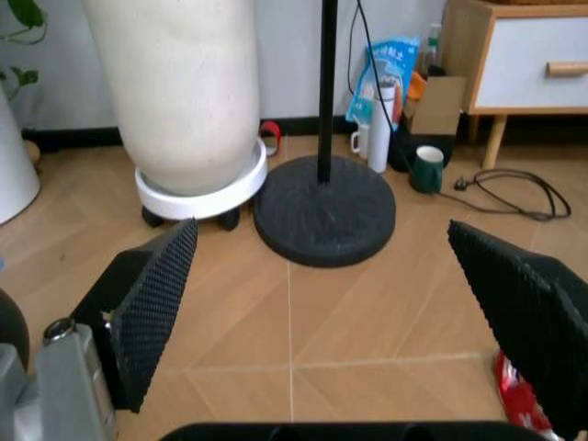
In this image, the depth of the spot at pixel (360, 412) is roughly 52.8cm.
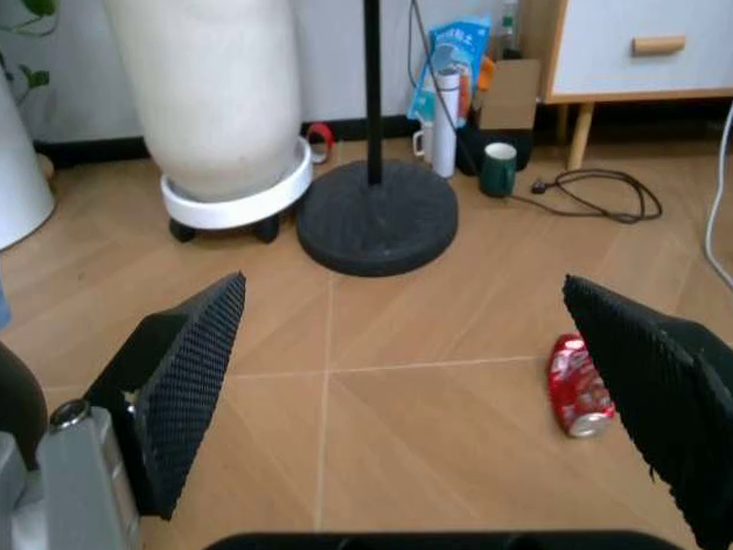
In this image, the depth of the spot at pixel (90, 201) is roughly 116.9cm.
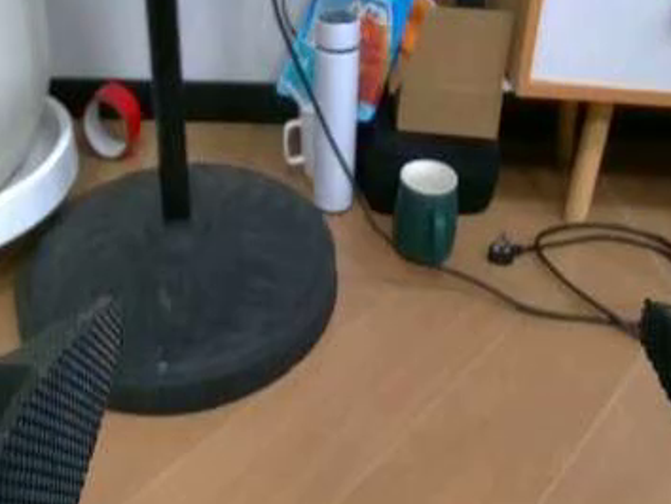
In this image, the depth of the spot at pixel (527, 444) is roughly 67.0cm.
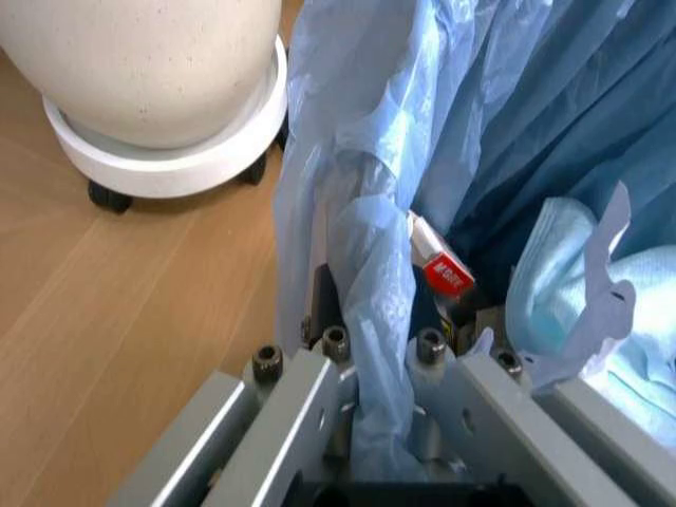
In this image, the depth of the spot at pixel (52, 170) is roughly 59.6cm.
